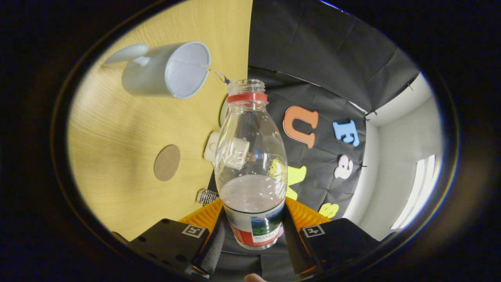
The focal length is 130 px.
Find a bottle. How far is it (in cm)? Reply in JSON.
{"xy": [251, 159], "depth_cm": 8.9}
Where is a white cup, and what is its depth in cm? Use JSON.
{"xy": [166, 71], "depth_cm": 7.5}
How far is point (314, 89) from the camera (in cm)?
94.5
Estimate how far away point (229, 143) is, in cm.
9.2
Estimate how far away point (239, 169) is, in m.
0.09
